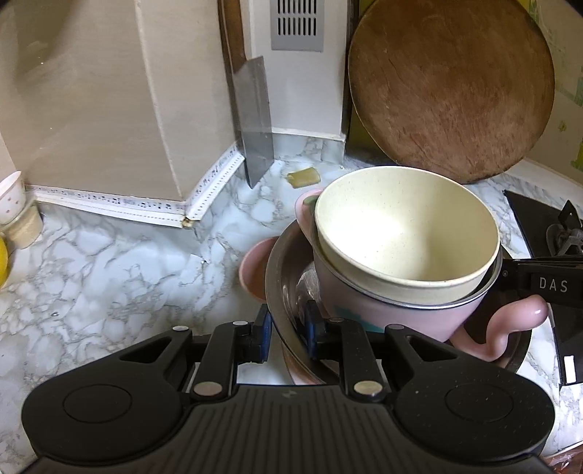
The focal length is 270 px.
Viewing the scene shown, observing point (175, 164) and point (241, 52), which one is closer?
point (175, 164)

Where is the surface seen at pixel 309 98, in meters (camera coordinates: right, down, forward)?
(0.034, -0.230, 0.393)

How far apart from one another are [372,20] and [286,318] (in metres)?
0.37

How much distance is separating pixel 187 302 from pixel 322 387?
0.26 m

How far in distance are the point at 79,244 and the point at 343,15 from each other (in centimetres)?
52.8

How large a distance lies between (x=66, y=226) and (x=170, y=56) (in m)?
0.38

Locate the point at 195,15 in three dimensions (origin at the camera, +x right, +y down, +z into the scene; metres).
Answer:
(-0.098, -0.237, 0.199)

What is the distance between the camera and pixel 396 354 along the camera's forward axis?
0.258 ft

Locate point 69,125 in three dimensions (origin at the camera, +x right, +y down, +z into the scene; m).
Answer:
(-0.271, -0.146, 0.233)

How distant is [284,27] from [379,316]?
1.332 ft

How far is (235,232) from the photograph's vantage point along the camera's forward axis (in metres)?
0.36

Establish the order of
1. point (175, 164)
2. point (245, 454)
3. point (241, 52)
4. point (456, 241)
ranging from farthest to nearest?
1. point (241, 52)
2. point (175, 164)
3. point (456, 241)
4. point (245, 454)

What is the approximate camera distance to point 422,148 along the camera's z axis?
1.309 ft

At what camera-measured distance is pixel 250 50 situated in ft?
1.09

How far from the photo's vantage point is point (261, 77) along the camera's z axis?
13.90 inches

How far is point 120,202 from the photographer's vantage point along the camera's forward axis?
0.31 metres

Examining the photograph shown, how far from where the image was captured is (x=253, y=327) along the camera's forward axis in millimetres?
106

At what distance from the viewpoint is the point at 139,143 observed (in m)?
0.24

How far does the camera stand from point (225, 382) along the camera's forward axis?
6.2cm

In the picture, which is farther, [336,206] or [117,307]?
[117,307]

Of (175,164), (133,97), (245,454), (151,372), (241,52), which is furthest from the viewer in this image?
(241,52)

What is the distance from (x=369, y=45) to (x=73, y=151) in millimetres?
425
